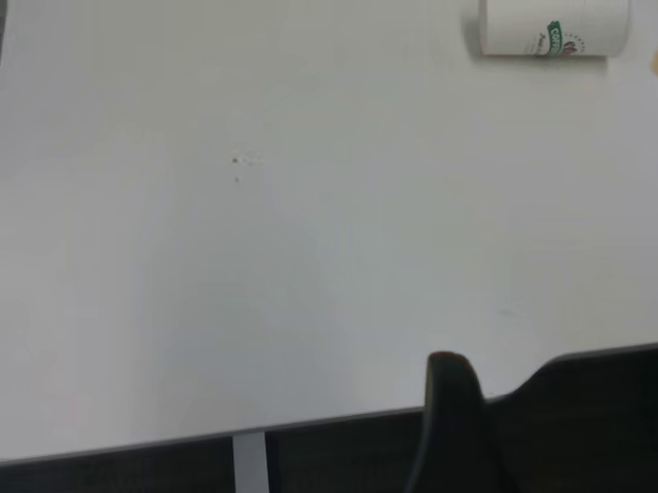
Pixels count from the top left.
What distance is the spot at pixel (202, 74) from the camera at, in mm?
617 millimetres
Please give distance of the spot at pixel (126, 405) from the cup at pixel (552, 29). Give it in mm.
477 millimetres
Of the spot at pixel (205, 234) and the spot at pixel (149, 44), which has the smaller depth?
The spot at pixel (205, 234)
